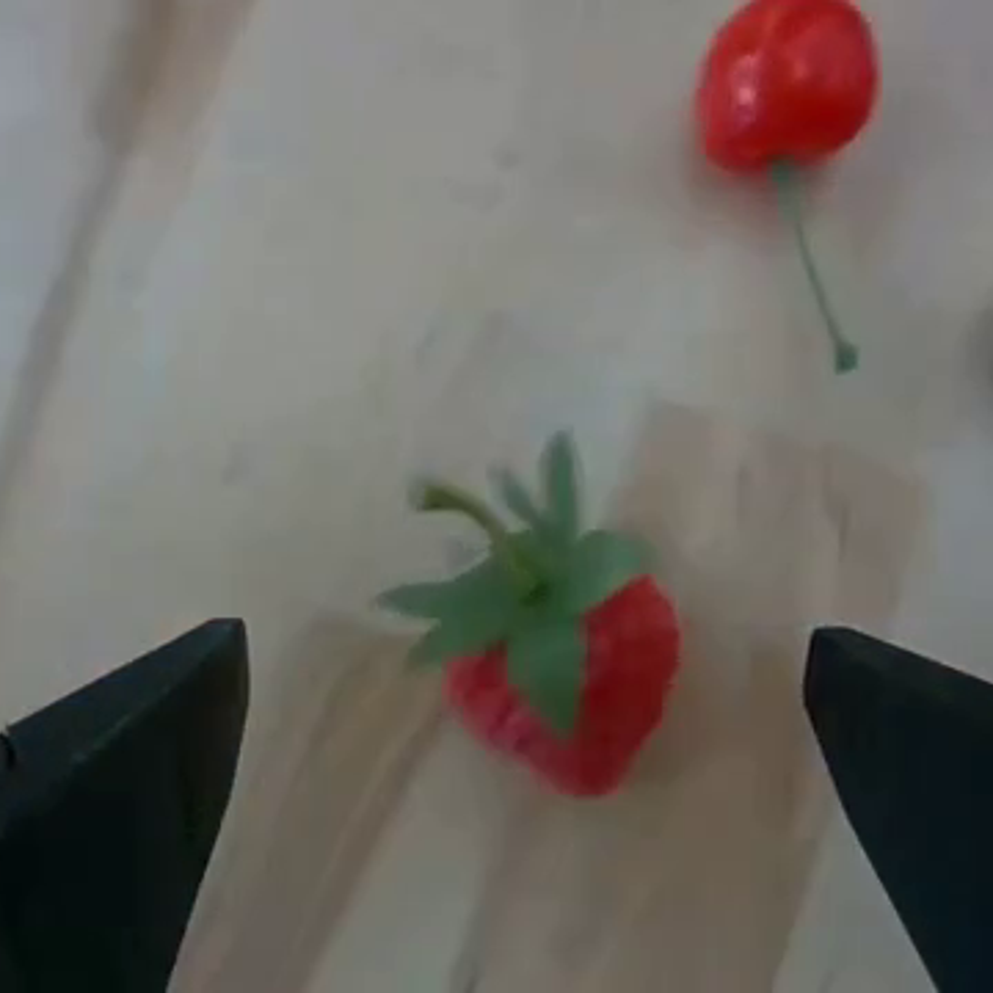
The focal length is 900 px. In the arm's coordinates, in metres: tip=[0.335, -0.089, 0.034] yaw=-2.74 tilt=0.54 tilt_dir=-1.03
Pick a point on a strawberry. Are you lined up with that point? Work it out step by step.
Strawberry: at (555, 630)
Going straight down, the gripper lands at: (531, 660)
Gap right in the image: about 0.003 m
Gap up in the image: about 0.004 m
Image right, in the arm's axes = (cos(yaw), sin(yaw)) = (cos(-2.74), sin(-2.74)) = (-0.920, -0.391)
Image up, in the arm's axes = (-sin(yaw), cos(yaw)) = (0.391, -0.920)
Move = gap right * image right + gap up * image up = 0.003 * (-0.920, -0.391) + 0.004 * (0.391, -0.920) = (-0.001, -0.005) m
Target = tip + move = (0.335, -0.089) + (-0.001, -0.005) = (0.334, -0.094) m
Length of the move = sqrt((-0.001)^2 + (-0.005)^2) = 0.005 m
Lined up (within 0.02 m)? 0.005 < 0.02, so yes
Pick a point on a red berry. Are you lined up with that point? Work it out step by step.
Red berry: at (580, 759)
Going straight down, the gripper lands at: (531, 660)
Gap right in the image: about 0.006 m
Gap up in the image: about -0.012 m
Image right, in the arm's axes = (cos(yaw), sin(yaw)) = (cos(-2.74), sin(-2.74)) = (-0.920, -0.391)
Image up, in the arm's axes = (-sin(yaw), cos(yaw)) = (0.391, -0.920)
Move = gap right * image right + gap up * image up = 0.006 * (-0.920, -0.391) + (-0.012) * (0.391, -0.920) = (-0.010, 0.009) m
Target = tip + move = (0.335, -0.089) + (-0.010, 0.009) = (0.325, -0.080) m
Length of the move = sqrt((-0.010)^2 + 0.009^2) = 0.013 m
Lined up (within 0.02 m)? 0.013 < 0.02, so yes
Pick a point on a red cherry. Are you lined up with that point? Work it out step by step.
Red cherry: at (787, 78)
Going straight down, the gripper lands at: (531, 660)
Gap right in the image: about 0.037 m
Gap up in the image: about 0.080 m
Image right, in the arm's axes = (cos(yaw), sin(yaw)) = (cos(-2.74), sin(-2.74)) = (-0.920, -0.391)
Image up, in the arm's axes = (-sin(yaw), cos(yaw)) = (0.391, -0.920)
Move = gap right * image right + gap up * image up = 0.037 * (-0.920, -0.391) + 0.080 * (0.391, -0.920) = (-0.003, -0.088) m
Target = tip + move = (0.335, -0.089) + (-0.003, -0.088) = (0.332, -0.177) m
Length of the move = sqrt((-0.003)^2 + (-0.088)^2) = 0.088 m
Lined up (within 0.02 m)? 0.088 >= 0.02, so no
